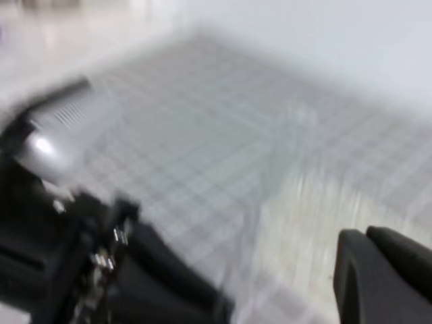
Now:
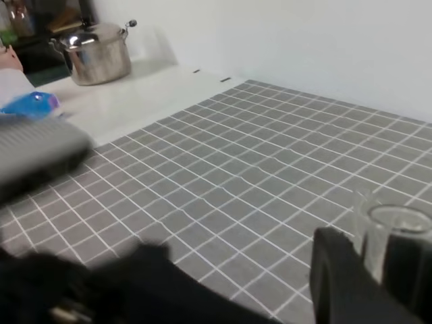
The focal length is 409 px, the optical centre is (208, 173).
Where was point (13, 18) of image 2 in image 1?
out of view
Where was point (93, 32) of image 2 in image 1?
out of view
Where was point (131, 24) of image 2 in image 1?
out of view
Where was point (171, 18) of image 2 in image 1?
out of view
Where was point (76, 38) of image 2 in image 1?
out of view
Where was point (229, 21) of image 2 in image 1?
out of view
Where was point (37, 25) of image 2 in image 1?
out of view
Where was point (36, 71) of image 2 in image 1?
out of view
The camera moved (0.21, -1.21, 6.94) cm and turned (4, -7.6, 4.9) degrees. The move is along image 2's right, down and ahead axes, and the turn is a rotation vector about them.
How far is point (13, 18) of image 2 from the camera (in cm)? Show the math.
In image 1: out of view, so can't triangulate
Estimated depth ~ 183.0 cm
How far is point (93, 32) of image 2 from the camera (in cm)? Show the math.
In image 1: out of view, so can't triangulate
Estimated depth ~ 127.0 cm
